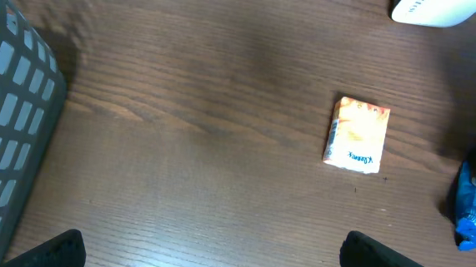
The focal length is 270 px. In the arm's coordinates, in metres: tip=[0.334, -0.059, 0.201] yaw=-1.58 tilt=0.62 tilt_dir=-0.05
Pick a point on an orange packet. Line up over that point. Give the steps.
Orange packet: at (357, 135)
Going straight down, the gripper lands at: (204, 211)
Gap right in the image ≈ 0.165 m
Gap up in the image ≈ 0.086 m
Image right, in the arm's axes = (cos(yaw), sin(yaw)) = (cos(-1.58), sin(-1.58)) = (-0.009, -1.000)
Image up, in the arm's axes = (-sin(yaw), cos(yaw)) = (1.000, -0.009)
Move = gap right × image right + gap up × image up = 0.165 × (-0.009, -1.000) + 0.086 × (1.000, -0.009) = (0.085, -0.166) m
Target = tip + move = (0.334, -0.059) + (0.085, -0.166) = (0.419, -0.225) m
Length of the move = √(0.085² + (-0.166)²) = 0.186 m
Lined up before the move (within 0.02 m)? 0.186 ≥ 0.02, so no
